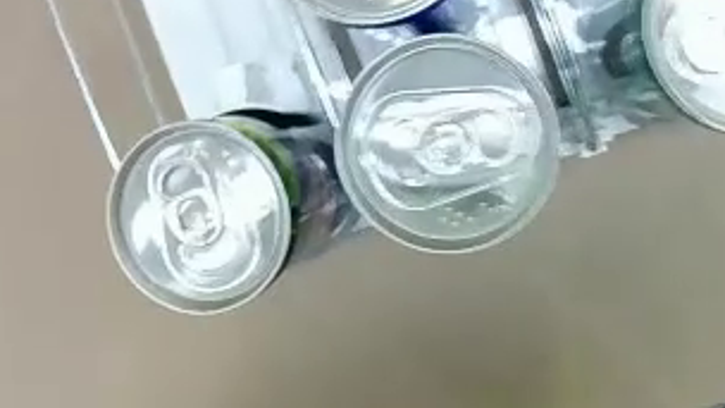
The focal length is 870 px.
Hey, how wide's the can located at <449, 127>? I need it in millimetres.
About 51mm.
